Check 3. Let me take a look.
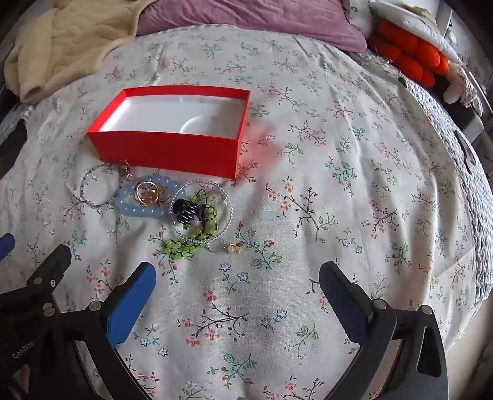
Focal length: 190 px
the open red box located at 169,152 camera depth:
18.1cm
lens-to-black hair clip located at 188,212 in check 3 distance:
17.6cm
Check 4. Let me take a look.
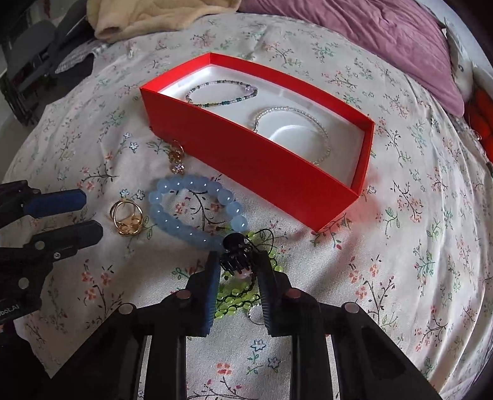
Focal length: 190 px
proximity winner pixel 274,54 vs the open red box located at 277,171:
the open red box located at 277,171
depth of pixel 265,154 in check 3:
22.2cm
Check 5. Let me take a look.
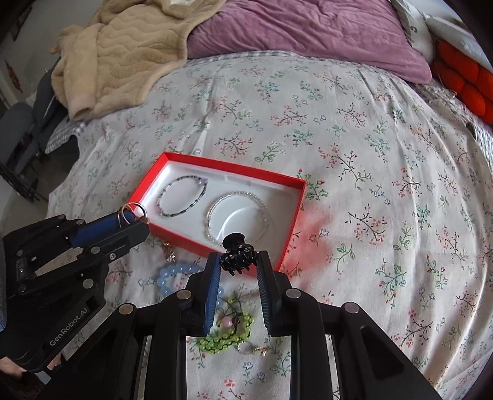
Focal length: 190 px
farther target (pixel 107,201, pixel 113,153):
pixel 113,153
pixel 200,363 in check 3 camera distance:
11.8cm
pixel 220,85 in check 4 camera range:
16.1cm
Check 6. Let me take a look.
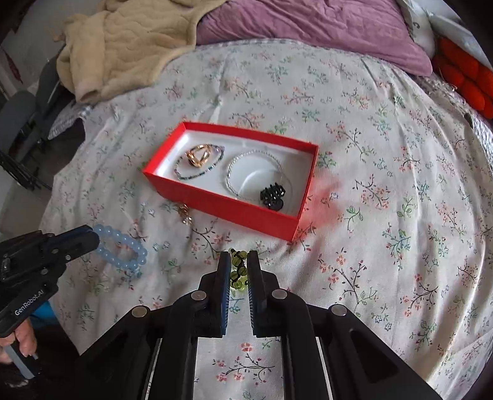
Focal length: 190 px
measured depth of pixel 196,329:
5.8cm
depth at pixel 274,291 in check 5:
7.9cm
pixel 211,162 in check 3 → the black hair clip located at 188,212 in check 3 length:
5.4cm
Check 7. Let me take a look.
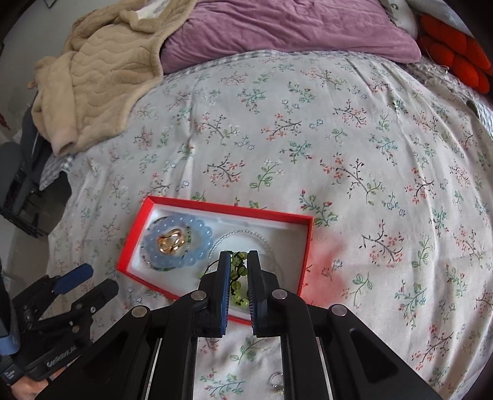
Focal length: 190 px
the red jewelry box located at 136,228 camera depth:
19.1cm
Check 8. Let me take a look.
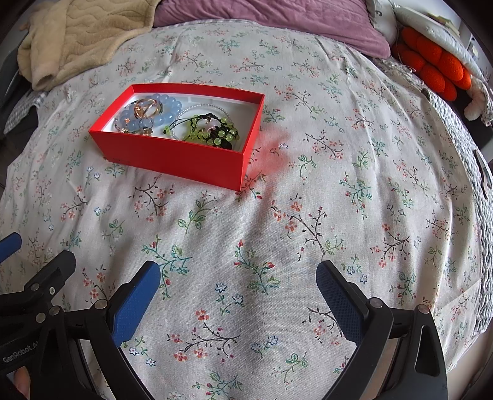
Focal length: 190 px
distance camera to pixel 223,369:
11.6cm
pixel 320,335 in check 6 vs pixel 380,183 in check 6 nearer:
pixel 320,335 in check 6
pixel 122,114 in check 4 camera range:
18.1cm
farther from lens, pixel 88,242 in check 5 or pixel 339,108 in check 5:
pixel 339,108 in check 5
